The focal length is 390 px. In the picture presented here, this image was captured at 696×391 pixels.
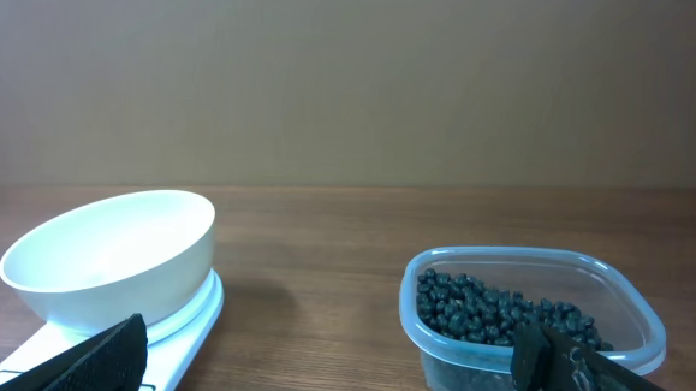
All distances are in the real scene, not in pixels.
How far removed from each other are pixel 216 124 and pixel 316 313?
0.395 metres

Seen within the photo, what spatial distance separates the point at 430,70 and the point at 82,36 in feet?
1.799

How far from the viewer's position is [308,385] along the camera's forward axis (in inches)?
11.78

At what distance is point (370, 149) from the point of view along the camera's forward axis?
0.615m

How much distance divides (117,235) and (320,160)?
0.325 m

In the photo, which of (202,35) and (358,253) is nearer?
(358,253)

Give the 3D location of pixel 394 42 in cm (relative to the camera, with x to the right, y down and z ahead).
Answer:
(6.5, -21.2, 54.4)

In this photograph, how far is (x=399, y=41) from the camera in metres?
0.542

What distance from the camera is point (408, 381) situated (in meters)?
0.298

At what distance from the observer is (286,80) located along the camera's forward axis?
588 mm

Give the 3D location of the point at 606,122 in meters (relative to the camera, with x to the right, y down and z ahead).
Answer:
(0.358, -0.102, 0.547)

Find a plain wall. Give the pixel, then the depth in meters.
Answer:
[340, 80], 0.576 meters

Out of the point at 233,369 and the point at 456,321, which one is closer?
the point at 456,321

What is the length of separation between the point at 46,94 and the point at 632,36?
2.952 feet

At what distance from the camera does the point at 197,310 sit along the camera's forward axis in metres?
0.335

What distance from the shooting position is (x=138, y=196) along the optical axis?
400 millimetres

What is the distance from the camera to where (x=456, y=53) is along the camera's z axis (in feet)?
1.766
